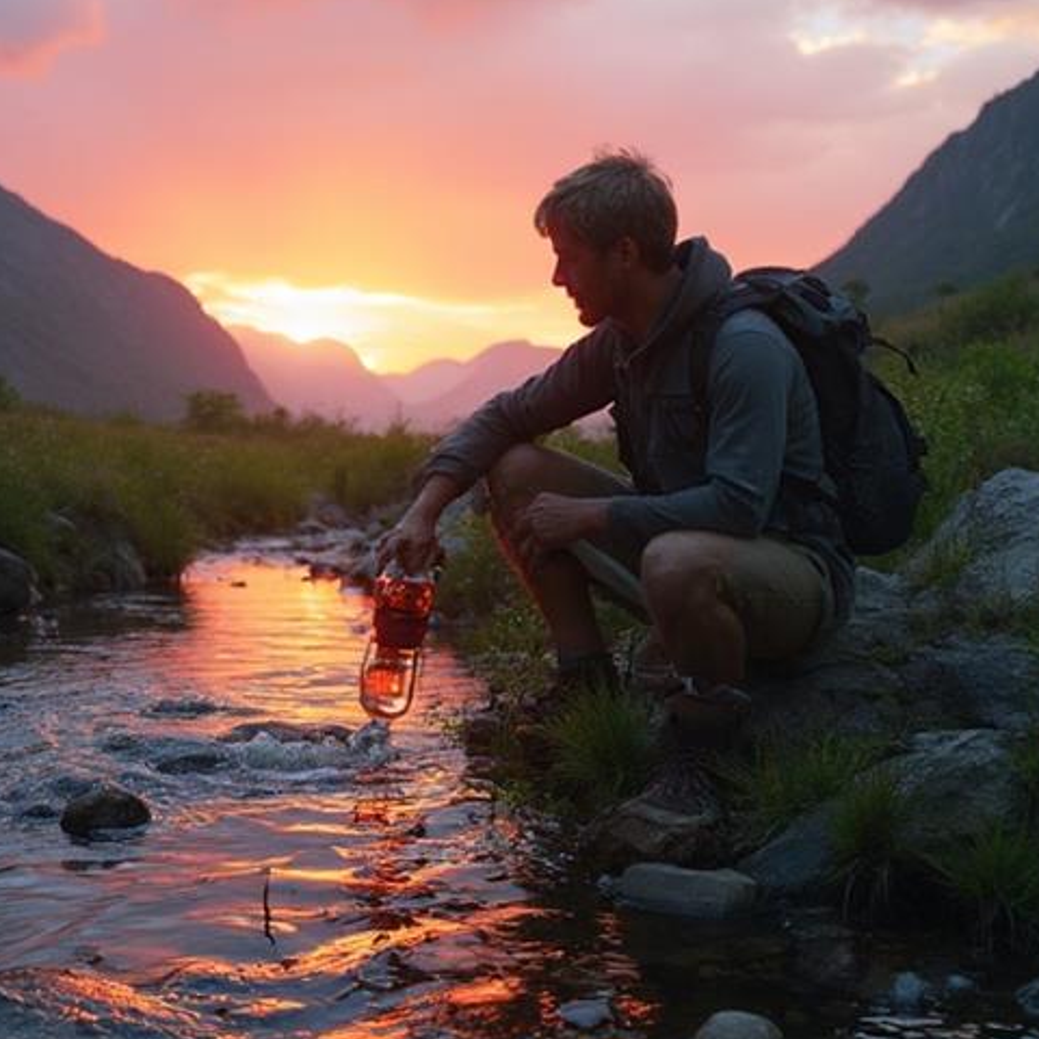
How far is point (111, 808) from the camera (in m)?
5.863
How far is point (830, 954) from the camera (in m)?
4.320
